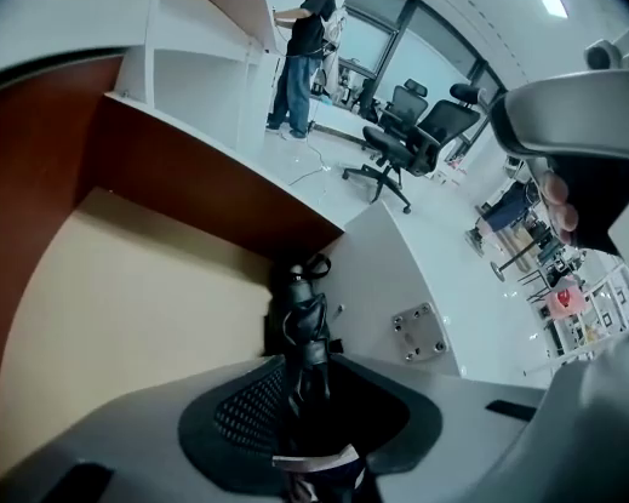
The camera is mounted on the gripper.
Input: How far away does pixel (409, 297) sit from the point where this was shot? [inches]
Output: That's 6 inches.
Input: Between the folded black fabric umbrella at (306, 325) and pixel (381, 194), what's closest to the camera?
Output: Looks like the folded black fabric umbrella at (306, 325).
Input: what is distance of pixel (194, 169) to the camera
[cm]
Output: Close to 13 centimeters.
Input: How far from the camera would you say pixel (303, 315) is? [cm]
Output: Close to 16 centimeters.
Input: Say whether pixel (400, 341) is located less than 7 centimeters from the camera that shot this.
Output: no
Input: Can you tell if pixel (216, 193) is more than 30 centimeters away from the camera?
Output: no
